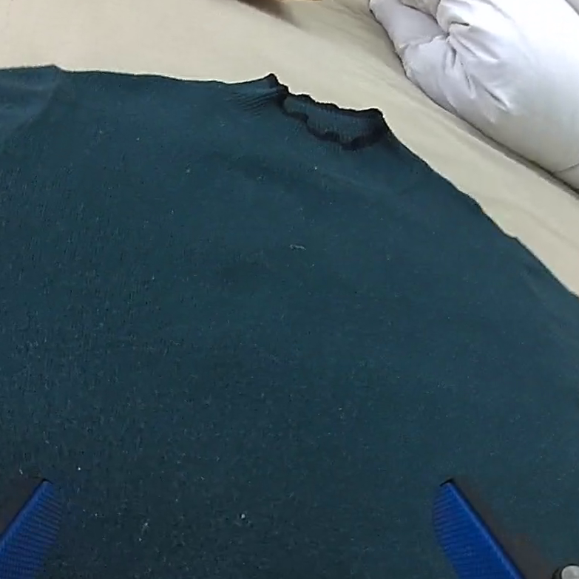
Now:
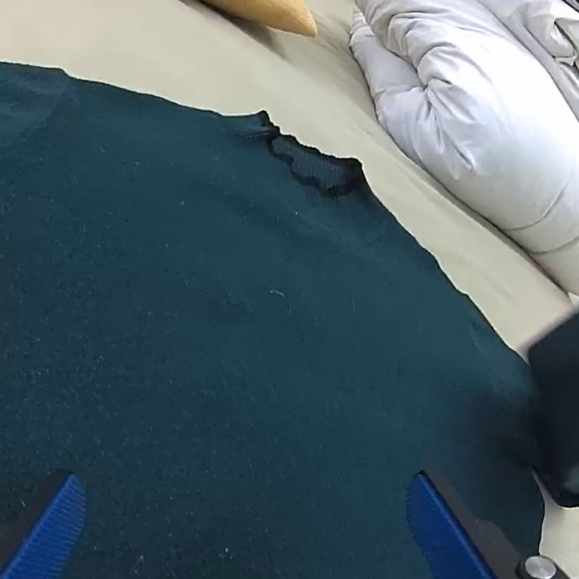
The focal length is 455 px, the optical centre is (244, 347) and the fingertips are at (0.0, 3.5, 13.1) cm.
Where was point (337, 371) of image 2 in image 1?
[370, 322]
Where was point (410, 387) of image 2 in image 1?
[456, 335]
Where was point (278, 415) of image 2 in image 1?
[302, 372]
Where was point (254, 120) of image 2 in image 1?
[262, 83]
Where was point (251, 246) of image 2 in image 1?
[265, 204]
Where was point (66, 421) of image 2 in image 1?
[64, 389]
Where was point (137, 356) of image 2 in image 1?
[140, 321]
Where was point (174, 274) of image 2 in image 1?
[180, 239]
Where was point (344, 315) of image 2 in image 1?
[376, 264]
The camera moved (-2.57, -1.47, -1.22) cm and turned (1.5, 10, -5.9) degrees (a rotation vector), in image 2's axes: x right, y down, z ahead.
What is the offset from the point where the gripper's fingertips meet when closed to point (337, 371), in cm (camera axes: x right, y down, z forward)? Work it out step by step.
In image 1: (370, 322)
Lens distortion: small
Corrected for the turn = (370, 322) rotated by (-1.5, -10, 5.9) degrees = (289, 343)
Shift in x = 289 - 337 = -48 px
Pixels from centre = 289 - 244 = 45 px
Depth = (focal length * move right - pixels from centre * move ahead) / shift = (455 * (-2.57) - 45 * (-1.22)) / (-48) = (-1169.35 - (-54.9)) / (-48) = -1114.45 / (-48) = 23.2 cm
Right of the camera = (x - centre x) * depth / focal length = (337 - 244) * 23.2 / 455 = 4.7 cm
Down from the camera = (y - centre y) * depth / focal length = (371 - 347) * 23.2 / 455 = 1.2 cm
From the fingertips = (right, down, depth) - fingertips = (4.7, 1.2, 23.2) - (0.0, 3.5, 13.1) = (4.7, -2.3, 10.1) cm
If I closed now, would that point be between the fingertips? no
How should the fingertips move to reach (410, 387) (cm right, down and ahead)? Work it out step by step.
In image 1: (456, 335)
Lens distortion: too large to triangulate
Depth ~ 27.3 cm
Right of the camera ~ 10.4 cm
Down from the camera ~ 2.6 cm
From the fingertips = (right, down, depth) - fingertips = (10.4, 2.6, 27.3) - (0.0, 3.5, 13.1) = (10.4, -0.9, 14.2) cm
If I closed now, would that point be between the fingertips? no
